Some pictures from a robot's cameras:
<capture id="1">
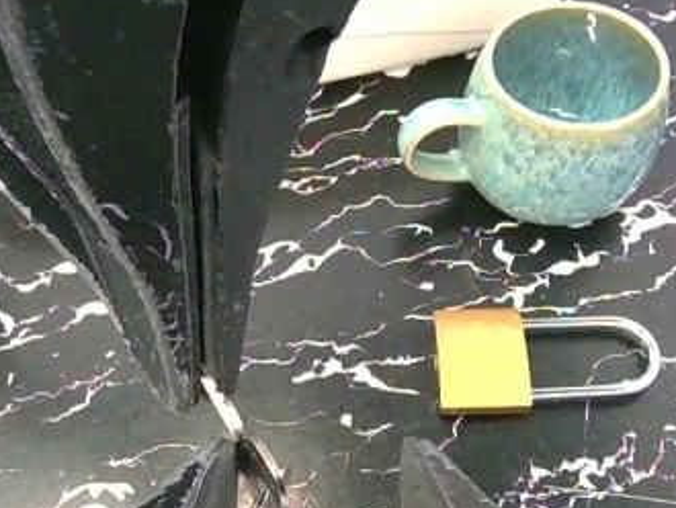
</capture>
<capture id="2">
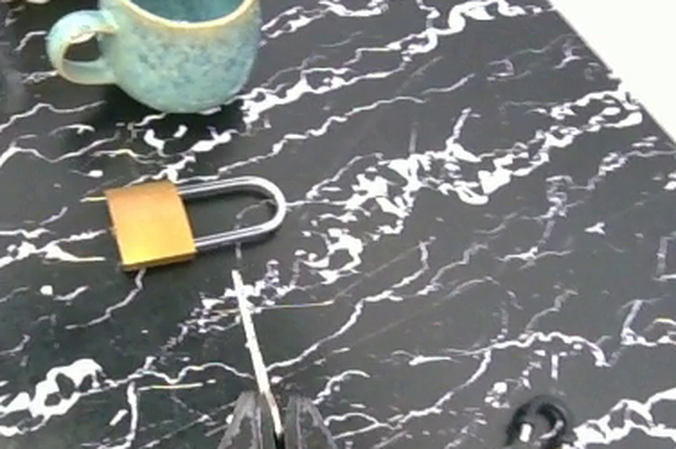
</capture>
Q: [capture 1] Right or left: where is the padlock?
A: Right
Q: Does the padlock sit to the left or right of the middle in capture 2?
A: Left
